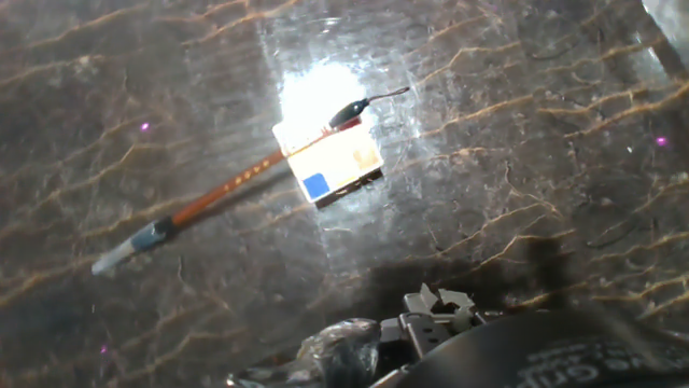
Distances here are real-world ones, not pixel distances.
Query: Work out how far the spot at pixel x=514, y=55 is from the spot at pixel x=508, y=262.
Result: Just about 15.6 cm.
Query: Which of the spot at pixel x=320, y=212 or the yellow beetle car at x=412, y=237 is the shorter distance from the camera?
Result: I don't see any yellow beetle car in this image.
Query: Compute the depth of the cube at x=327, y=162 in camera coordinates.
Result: Depth: 31.4 cm.
